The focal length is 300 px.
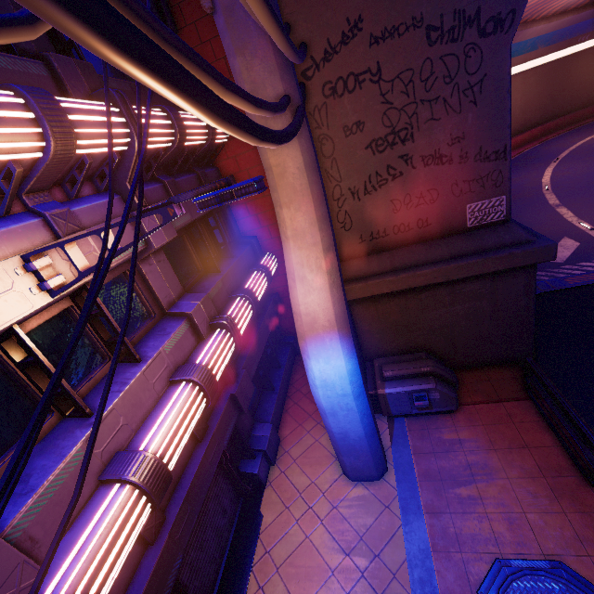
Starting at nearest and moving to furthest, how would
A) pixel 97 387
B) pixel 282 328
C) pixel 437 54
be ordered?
pixel 97 387, pixel 437 54, pixel 282 328

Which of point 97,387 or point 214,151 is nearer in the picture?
point 97,387

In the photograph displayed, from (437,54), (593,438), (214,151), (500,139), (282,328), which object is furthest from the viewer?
(282,328)

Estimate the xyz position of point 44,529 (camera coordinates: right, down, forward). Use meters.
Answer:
(-2.85, 2.62, 3.35)

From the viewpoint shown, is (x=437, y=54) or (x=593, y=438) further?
(x=437, y=54)

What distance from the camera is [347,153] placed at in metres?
7.58

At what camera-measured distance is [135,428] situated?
4715 mm

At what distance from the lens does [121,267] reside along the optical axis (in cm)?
575

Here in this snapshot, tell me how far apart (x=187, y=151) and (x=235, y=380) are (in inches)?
236

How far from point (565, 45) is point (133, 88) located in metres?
49.9

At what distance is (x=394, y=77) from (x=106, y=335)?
26.3 ft

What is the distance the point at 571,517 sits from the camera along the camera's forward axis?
5.82m

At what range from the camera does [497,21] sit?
19.8 ft

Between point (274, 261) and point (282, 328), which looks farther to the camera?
point (282, 328)

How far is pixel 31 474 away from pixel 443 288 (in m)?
9.17

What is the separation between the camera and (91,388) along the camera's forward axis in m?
4.72

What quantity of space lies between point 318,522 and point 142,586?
161 inches

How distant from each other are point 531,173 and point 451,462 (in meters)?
29.1

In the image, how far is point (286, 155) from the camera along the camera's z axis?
6.25 metres

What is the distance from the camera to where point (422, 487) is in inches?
279

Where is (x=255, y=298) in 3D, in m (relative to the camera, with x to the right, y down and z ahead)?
(-1.20, 0.04, 8.62)

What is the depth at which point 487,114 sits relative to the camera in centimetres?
678

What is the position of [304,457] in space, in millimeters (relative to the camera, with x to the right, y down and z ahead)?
(231, 4696, 8711)
